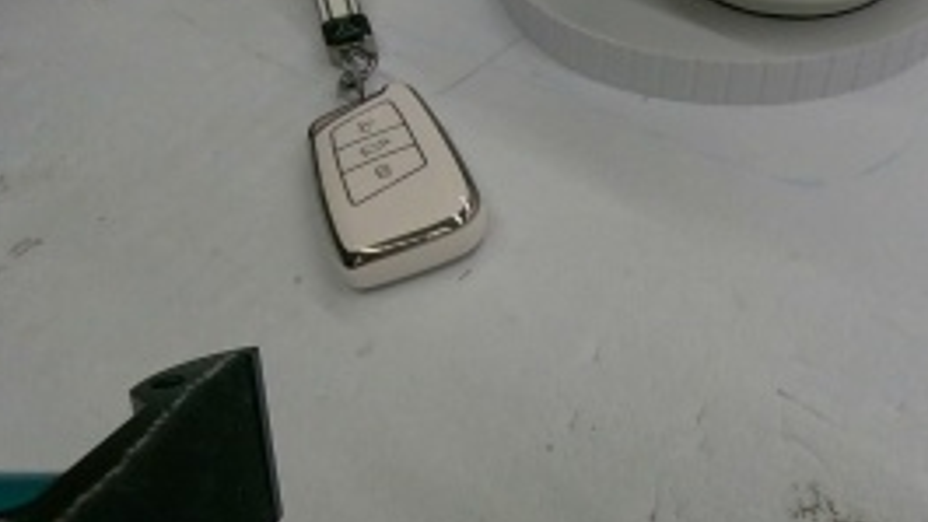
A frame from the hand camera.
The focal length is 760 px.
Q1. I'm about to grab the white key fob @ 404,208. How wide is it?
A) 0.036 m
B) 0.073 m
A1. A

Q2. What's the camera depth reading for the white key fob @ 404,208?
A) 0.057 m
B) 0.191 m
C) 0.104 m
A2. B

